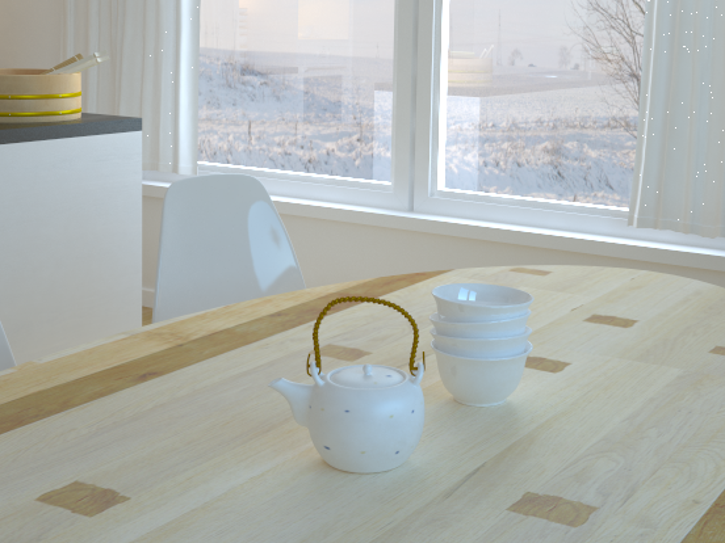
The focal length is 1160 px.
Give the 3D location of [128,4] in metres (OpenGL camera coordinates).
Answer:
(-0.97, 1.10, -4.82)

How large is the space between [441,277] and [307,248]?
218 centimetres

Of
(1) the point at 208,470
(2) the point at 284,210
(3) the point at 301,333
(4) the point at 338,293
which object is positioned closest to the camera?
(1) the point at 208,470

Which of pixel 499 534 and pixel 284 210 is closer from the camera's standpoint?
pixel 499 534

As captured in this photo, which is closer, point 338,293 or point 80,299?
point 338,293

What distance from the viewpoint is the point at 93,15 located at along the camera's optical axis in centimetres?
497

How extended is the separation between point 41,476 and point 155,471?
13 centimetres

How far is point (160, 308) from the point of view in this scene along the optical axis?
8.78 feet

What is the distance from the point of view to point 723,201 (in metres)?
3.55

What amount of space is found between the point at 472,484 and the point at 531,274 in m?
1.18

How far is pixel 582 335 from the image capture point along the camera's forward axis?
6.85 feet

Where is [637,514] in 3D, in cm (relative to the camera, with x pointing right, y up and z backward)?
(32, -28, -135)

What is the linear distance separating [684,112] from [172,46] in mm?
2213

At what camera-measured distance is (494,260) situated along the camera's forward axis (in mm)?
4211

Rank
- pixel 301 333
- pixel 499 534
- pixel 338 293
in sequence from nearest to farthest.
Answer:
1. pixel 499 534
2. pixel 301 333
3. pixel 338 293

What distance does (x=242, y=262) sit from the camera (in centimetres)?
284

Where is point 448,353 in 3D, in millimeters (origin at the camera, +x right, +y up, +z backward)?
(125, -117, -1693)

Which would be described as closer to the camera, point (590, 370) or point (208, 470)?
point (208, 470)

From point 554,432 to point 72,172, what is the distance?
220 cm

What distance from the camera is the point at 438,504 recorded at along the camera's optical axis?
4.54 ft

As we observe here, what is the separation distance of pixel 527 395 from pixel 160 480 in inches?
22.7

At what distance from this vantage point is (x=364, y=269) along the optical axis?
4.53m

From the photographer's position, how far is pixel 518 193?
13.8 ft
